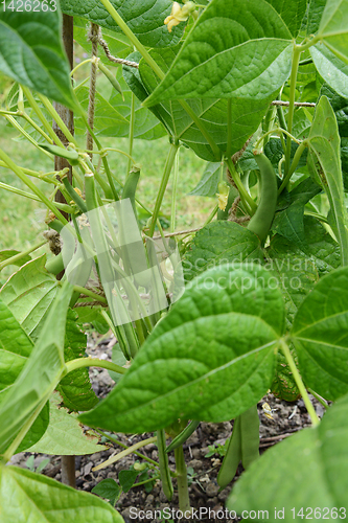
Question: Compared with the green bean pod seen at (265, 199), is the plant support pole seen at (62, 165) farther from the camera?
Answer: Yep

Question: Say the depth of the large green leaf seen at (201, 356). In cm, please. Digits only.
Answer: 28

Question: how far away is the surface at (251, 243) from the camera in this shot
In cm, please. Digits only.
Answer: 44

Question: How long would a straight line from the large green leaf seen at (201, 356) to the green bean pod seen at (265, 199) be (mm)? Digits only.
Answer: 197

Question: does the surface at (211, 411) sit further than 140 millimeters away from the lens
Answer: Yep

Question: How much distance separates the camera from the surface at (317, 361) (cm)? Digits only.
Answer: 31

